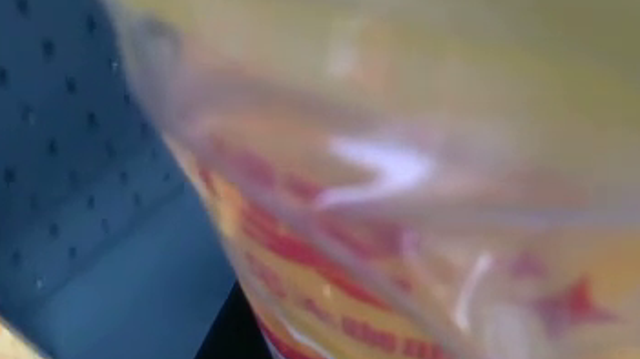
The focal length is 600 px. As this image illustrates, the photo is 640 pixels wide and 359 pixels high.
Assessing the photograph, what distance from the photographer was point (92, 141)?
354 mm

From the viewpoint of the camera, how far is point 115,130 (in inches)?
14.28

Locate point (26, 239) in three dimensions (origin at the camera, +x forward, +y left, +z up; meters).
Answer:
(0.350, 0.159, -0.033)

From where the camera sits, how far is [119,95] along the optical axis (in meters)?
0.35

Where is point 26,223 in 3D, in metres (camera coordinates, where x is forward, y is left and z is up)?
(0.346, 0.157, -0.024)

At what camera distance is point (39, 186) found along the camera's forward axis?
34.1cm

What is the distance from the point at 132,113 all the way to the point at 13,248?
9.7 centimetres

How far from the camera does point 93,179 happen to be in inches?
14.42

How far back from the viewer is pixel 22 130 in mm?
319

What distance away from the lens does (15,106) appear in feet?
1.02

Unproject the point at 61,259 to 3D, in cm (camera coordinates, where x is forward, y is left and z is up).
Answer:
(37.4, 15.1, -4.8)

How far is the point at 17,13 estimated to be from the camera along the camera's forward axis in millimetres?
291

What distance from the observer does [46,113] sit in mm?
325
